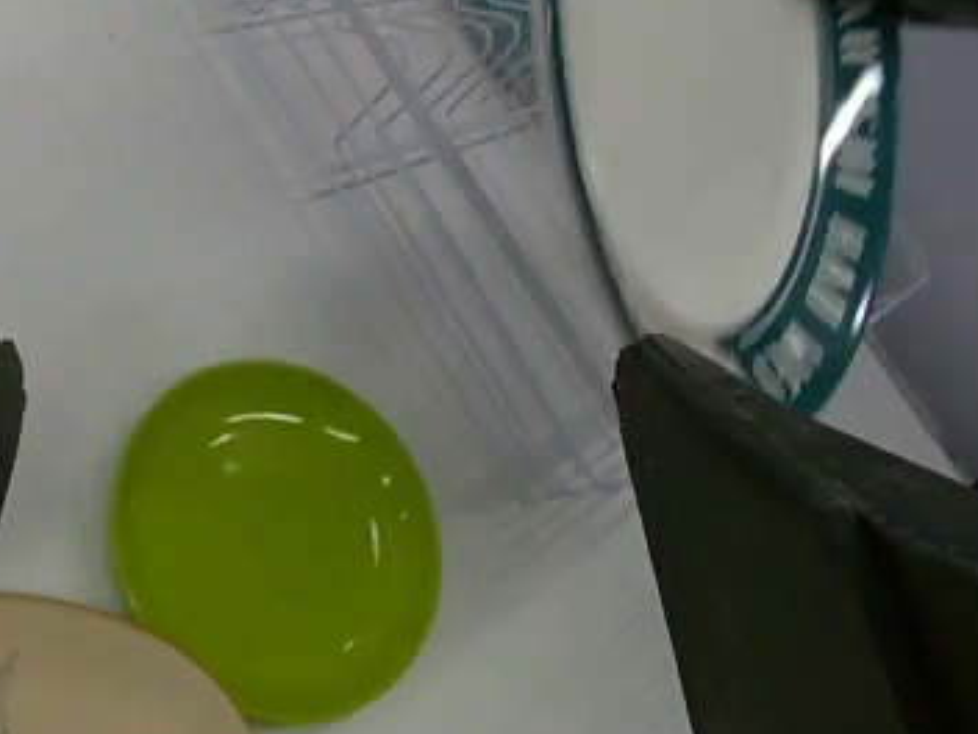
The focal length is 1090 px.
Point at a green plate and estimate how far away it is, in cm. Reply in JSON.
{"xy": [276, 532], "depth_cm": 45.7}
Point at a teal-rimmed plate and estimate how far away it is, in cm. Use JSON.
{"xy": [720, 93], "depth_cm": 28.6}
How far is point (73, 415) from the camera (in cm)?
44.2
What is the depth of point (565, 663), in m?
0.51
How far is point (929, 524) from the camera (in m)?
0.08
